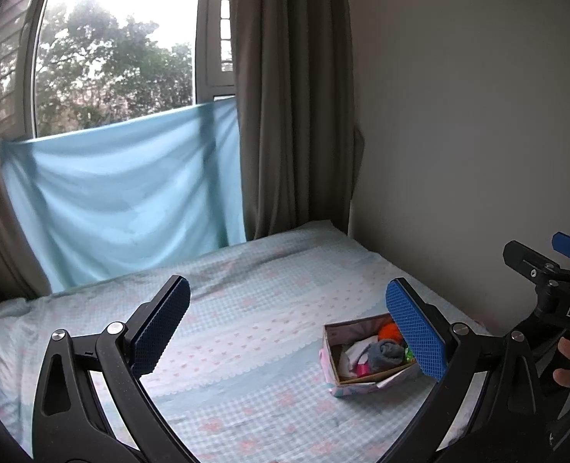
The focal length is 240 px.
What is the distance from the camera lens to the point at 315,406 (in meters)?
0.455

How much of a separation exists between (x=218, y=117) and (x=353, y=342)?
39.46 inches

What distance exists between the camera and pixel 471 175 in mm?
580

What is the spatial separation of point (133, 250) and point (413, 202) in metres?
1.241

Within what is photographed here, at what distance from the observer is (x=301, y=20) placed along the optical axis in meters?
0.649

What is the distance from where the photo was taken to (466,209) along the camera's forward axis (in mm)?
632

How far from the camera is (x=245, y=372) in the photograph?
54.8 cm

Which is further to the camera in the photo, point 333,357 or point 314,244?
point 314,244

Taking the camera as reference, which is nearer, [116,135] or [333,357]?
[333,357]

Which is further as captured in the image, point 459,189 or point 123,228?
point 123,228

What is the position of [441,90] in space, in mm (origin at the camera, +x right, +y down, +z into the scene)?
(527, -463, 557)

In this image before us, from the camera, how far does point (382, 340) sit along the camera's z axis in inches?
20.38

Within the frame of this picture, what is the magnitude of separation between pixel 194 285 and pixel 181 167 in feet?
1.662

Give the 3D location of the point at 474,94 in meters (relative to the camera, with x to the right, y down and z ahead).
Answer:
(0.588, -0.409, 0.458)

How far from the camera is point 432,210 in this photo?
0.770 meters

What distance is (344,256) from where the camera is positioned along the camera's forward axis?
99.0 cm

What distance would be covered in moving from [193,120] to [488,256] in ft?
4.136

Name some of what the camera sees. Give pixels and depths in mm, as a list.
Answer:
- grey sock (385, 353): 477 mm
